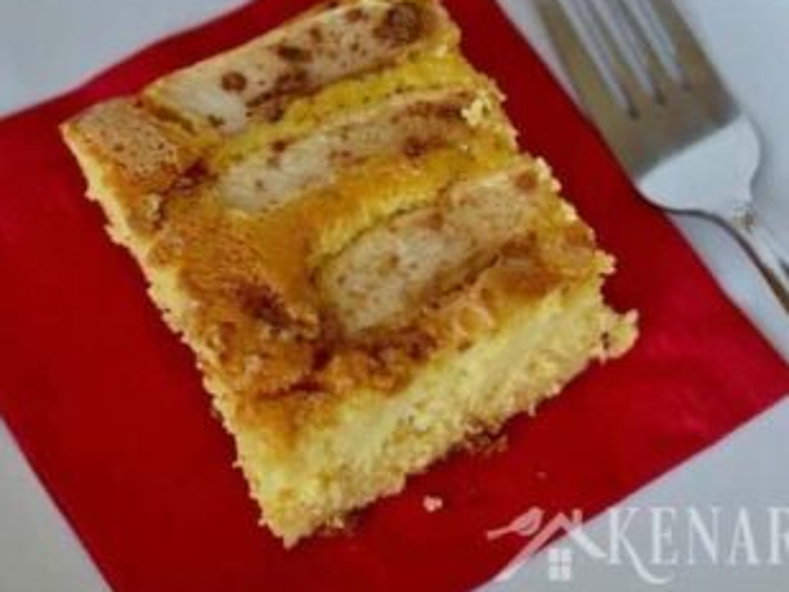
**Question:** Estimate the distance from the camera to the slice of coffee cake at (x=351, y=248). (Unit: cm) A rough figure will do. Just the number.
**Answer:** 53

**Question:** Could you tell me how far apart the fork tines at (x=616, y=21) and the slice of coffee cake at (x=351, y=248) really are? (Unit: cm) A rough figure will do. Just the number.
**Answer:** 8

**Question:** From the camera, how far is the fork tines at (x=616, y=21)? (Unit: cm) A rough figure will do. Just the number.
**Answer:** 58

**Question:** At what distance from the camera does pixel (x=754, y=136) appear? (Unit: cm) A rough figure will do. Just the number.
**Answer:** 57

